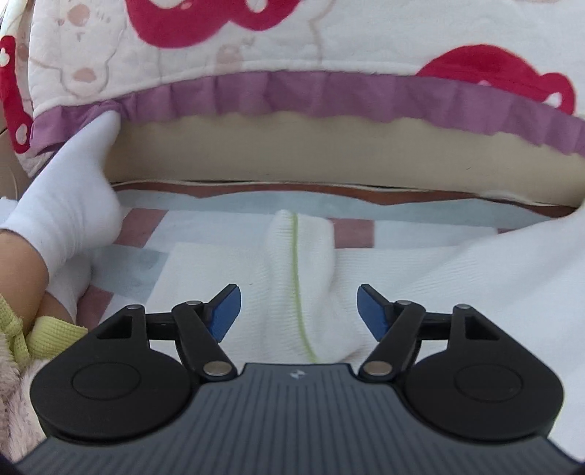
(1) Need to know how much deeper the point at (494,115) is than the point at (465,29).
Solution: approx. 3.9 centimetres
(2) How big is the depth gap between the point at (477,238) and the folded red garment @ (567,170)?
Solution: no folded red garment visible
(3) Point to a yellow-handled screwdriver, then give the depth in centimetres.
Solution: not in this picture
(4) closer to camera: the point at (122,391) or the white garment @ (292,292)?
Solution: the point at (122,391)
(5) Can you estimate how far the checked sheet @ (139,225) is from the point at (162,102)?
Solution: approx. 15.6 centimetres
